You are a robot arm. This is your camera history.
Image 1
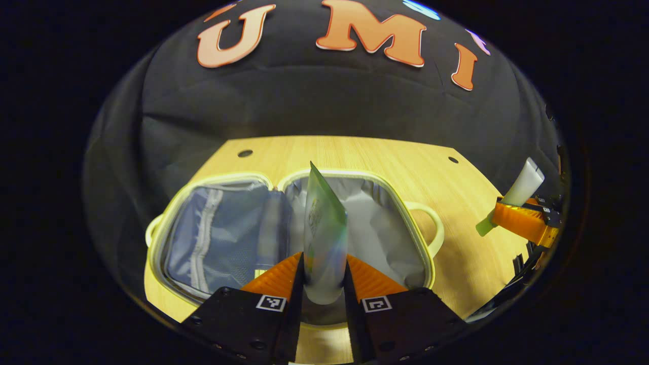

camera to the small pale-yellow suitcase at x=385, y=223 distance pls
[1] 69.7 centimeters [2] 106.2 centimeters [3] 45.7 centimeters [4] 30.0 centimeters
[4] 30.0 centimeters
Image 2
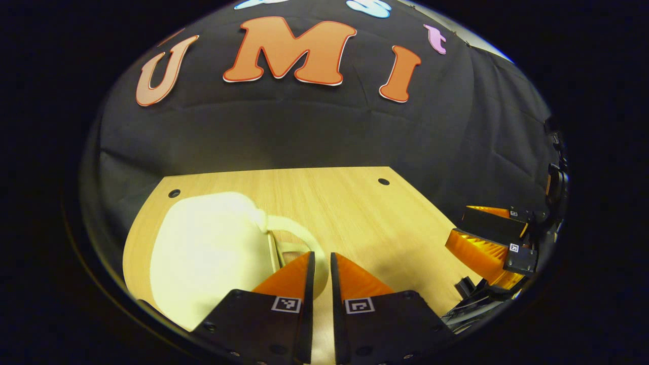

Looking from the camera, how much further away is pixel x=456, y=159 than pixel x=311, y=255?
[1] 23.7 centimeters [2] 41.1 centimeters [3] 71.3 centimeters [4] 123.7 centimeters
[3] 71.3 centimeters
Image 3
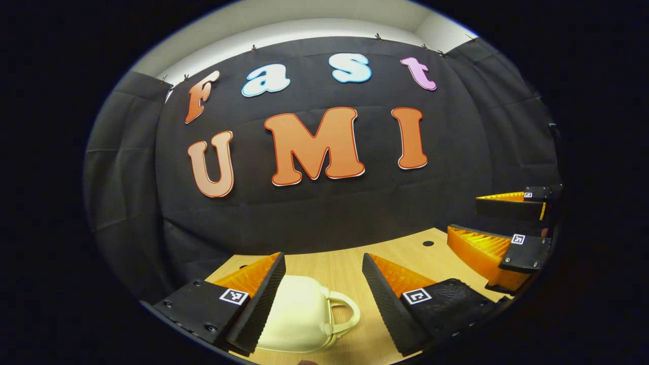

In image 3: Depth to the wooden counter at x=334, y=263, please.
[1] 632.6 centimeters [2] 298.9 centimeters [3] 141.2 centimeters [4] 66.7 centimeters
[4] 66.7 centimeters
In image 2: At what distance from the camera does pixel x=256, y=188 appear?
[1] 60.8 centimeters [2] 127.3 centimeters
[1] 60.8 centimeters
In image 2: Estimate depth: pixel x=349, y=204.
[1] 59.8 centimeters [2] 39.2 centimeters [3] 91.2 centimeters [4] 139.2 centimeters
[1] 59.8 centimeters
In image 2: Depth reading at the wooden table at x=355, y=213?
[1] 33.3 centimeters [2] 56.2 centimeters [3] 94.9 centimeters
[2] 56.2 centimeters
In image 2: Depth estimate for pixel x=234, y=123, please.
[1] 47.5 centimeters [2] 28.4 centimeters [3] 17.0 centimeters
[1] 47.5 centimeters
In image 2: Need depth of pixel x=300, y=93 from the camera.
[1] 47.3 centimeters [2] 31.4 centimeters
[1] 47.3 centimeters
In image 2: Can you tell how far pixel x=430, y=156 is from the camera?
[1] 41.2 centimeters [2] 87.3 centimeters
[2] 87.3 centimeters
